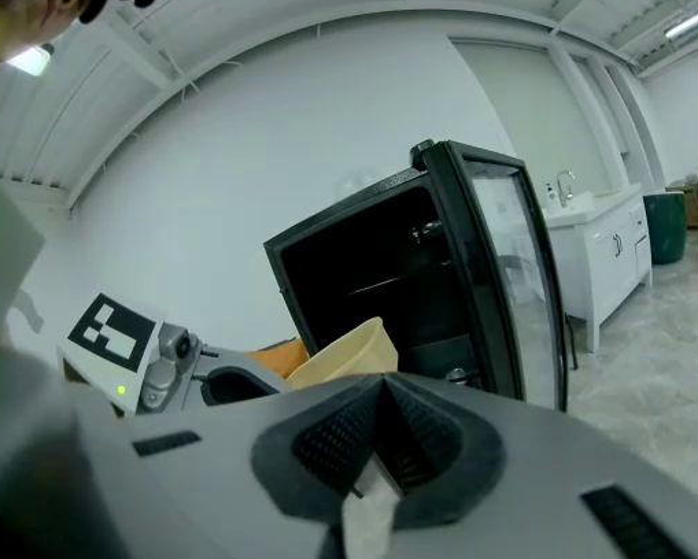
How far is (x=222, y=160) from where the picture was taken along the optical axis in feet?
3.639

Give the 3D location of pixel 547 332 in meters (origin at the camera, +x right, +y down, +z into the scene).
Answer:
(0.546, 0.157, 0.412)

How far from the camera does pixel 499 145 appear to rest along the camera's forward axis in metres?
0.983

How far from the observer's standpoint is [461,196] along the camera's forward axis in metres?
0.219

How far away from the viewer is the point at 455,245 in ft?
0.837

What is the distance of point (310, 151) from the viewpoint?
1.042 meters

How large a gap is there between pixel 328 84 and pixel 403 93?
47.7 centimetres

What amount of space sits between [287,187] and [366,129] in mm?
551

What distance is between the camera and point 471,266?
244 millimetres

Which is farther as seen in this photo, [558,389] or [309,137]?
[309,137]

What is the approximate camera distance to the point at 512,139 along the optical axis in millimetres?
1039

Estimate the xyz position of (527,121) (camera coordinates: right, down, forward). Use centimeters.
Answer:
(138.1, -128.7, 101.6)

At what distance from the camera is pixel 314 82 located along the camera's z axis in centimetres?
101.1

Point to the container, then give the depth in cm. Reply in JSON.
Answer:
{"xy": [347, 350], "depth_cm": 26.1}

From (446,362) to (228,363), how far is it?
1.625 feet

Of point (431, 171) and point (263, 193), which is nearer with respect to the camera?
point (431, 171)

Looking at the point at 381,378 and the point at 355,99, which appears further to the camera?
the point at 355,99

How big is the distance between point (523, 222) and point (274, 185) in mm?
1162
